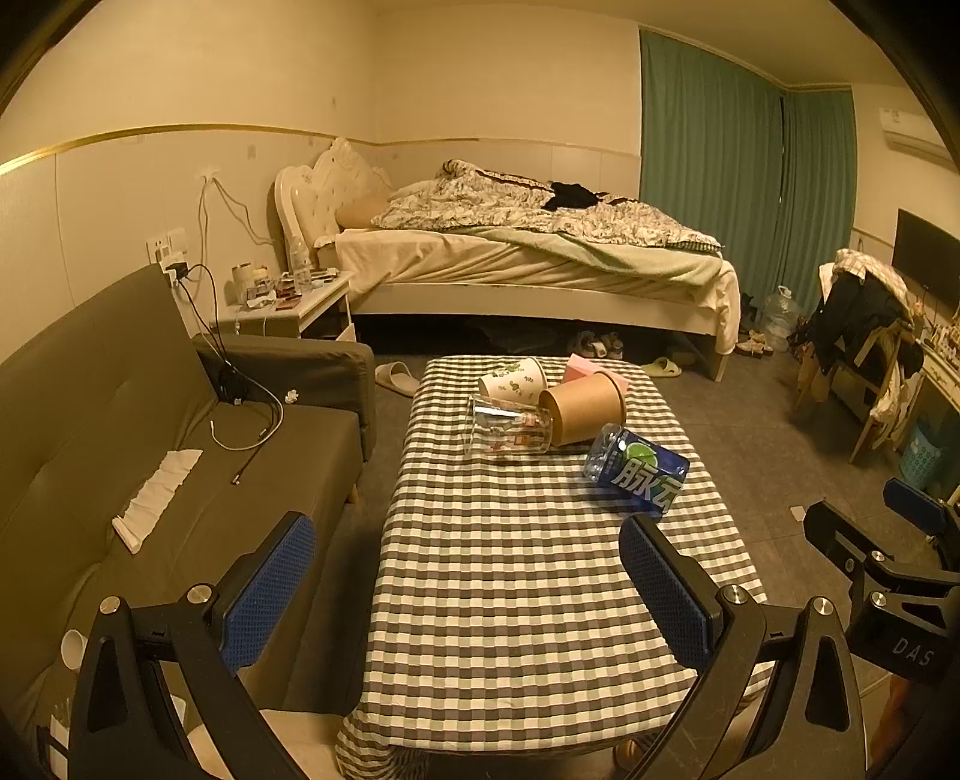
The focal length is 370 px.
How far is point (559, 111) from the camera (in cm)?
208.2
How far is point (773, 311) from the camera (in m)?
1.958
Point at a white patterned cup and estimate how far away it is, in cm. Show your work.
Location: (521, 380)
Edges: (490, 373), (547, 384)
Apparent span = √((547 − 490)² + (384 − 373)²) = 58 px
Real span ≈ 7.9 cm
Depth = focal length × real span / apparent span = 370 × 7.9 / 58 = 50.4 cm
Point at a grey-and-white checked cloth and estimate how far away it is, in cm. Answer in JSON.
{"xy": [515, 635], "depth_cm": 26.8}
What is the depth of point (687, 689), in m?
0.202
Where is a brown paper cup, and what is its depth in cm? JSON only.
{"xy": [591, 402], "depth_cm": 43.0}
